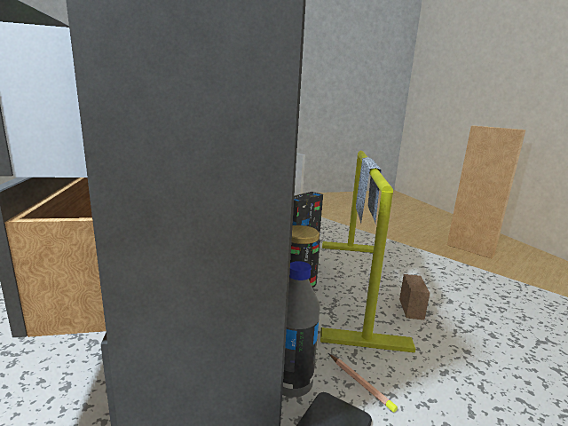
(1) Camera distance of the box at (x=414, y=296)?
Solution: 68.2cm
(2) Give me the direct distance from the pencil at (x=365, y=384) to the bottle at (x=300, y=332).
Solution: 14.4cm
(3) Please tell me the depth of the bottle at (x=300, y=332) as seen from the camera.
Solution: 46.5cm
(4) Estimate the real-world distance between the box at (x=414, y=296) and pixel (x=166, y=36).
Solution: 61.1cm
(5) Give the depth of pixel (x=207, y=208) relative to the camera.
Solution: 31.9cm
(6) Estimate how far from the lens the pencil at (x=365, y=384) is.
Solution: 51.6cm
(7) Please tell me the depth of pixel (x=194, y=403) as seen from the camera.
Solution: 38.2cm
